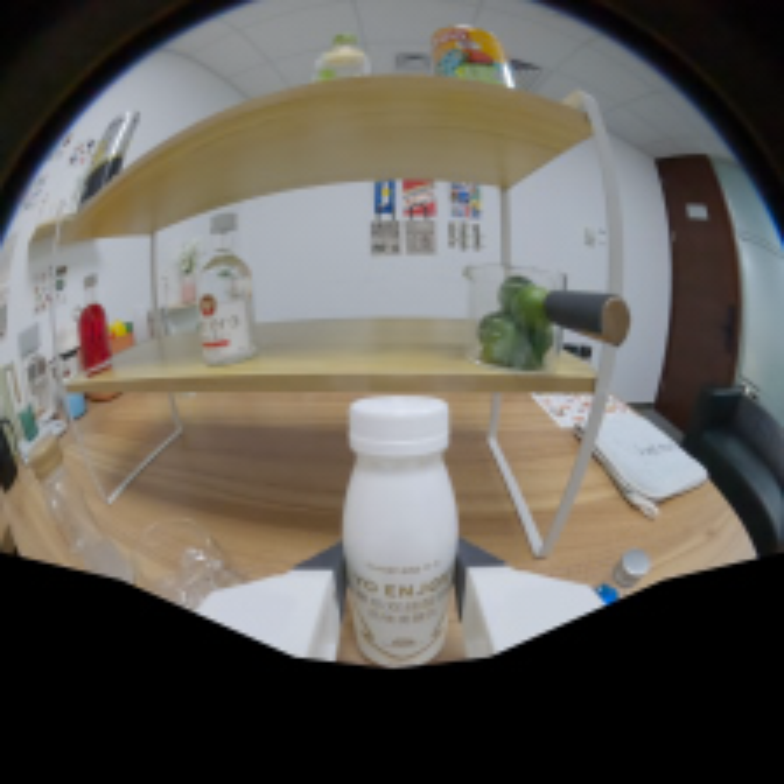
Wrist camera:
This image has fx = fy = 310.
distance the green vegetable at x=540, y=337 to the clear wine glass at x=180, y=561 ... 26.9 cm
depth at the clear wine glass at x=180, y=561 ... 15.0 cm
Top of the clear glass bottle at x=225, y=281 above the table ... 25.0 cm
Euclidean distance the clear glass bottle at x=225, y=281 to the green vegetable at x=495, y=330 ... 15.5 cm
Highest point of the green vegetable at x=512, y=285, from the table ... 20.9 cm
